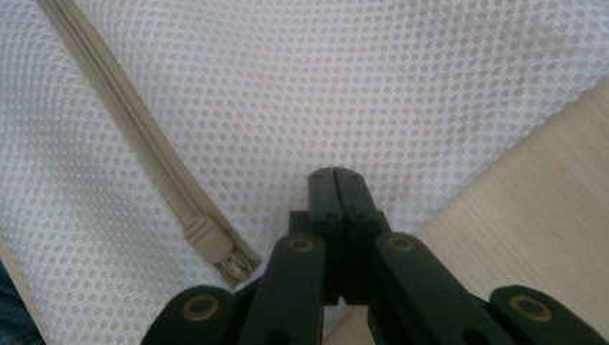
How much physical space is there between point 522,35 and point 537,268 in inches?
3.41

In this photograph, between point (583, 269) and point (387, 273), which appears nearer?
point (387, 273)

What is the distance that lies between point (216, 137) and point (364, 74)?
6.0 cm

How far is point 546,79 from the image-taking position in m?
0.100

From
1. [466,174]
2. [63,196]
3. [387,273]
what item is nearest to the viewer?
[387,273]

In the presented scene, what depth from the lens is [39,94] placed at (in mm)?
131

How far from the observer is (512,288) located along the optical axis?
5.8 centimetres

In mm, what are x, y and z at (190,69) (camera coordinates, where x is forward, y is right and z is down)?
(117, -43, -39)

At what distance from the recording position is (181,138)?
0.112 meters

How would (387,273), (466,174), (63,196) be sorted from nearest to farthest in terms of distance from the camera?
1. (387,273)
2. (466,174)
3. (63,196)

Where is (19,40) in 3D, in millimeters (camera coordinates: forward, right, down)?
(138, -126, -58)

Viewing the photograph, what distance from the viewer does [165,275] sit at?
11.0cm

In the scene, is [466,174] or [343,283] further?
[466,174]

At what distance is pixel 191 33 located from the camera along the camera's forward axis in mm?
123

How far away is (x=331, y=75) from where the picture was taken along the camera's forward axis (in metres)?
0.119

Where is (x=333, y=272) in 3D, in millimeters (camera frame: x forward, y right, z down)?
(77, 7, 25)

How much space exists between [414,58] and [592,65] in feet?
0.174

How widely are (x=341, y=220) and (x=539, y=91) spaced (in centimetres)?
8.0

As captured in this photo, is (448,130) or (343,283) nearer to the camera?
(343,283)

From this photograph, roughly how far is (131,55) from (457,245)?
146mm

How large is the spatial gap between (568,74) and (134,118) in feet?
0.494

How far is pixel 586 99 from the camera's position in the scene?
11.1 centimetres

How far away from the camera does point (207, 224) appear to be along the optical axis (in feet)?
0.348
